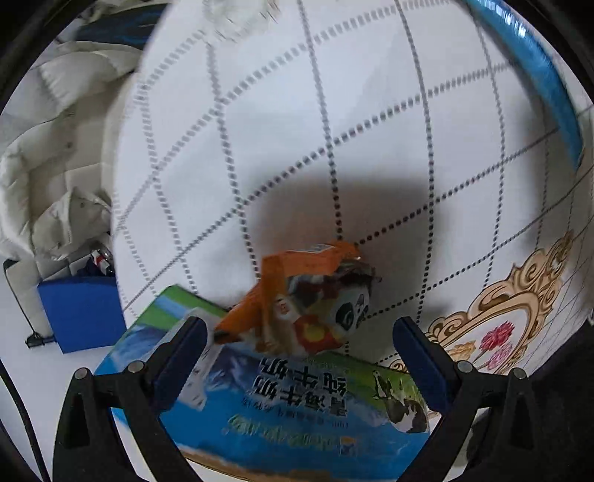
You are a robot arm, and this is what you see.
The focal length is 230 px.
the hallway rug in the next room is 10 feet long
Operator: Give the depth of the milk carton box at pixel column 282, row 400 relative to the camera. (in cm) Round it. Just the number.
Robot: 11
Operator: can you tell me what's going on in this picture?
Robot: a black two-fingered gripper is reaching over a table with a white patterned cloth, where a small crumpled orange wrapper sits by a blue and green package with chinese writing, and a padded chair is off to the left.
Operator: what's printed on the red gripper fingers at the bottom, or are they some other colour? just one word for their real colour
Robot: black
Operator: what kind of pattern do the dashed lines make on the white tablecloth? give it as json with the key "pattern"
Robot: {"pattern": "diamond grid"}
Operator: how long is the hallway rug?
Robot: the hallway rug is 10 feet long.
Operator: What is the distance between the camera and the orange snack packet at pixel column 304, row 296 (cm)? Round it. Just the number.
Robot: 9
Operator: how far away is the milk carton box at pixel column 282, row 400 from the orange snack packet at pixel column 304, row 296
(in cm) Round it. Just the number.
Robot: 7
Operator: Depth ordering question: the spot at pixel column 468, row 106 in front of the spot at pixel column 205, row 252 relative to the camera? (yes/no)
Robot: Yes.
